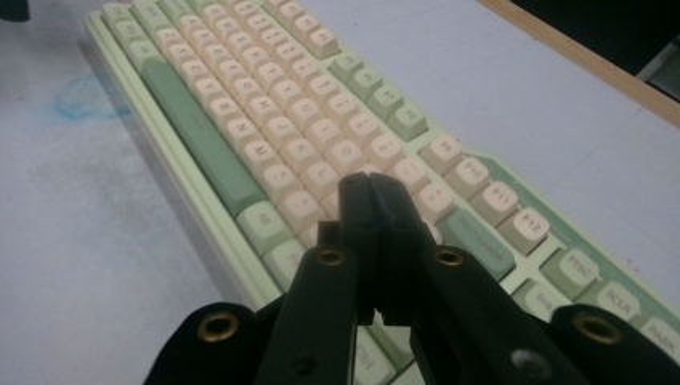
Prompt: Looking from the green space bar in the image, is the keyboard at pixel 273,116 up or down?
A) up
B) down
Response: A) up

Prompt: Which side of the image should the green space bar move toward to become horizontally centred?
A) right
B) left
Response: A) right

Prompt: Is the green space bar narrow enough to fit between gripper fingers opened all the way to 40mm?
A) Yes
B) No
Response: A) Yes

